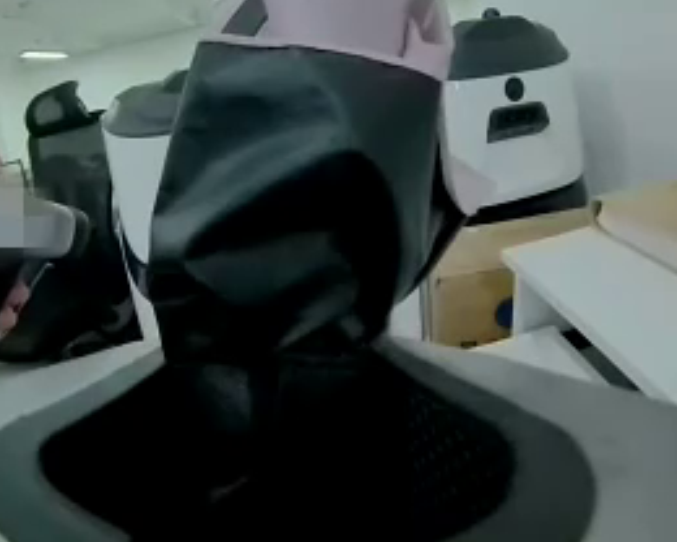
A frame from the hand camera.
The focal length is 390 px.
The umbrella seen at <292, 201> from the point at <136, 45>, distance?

471.5 cm

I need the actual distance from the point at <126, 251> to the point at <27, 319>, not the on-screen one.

41.8 cm

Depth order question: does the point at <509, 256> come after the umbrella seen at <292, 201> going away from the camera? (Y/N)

Y

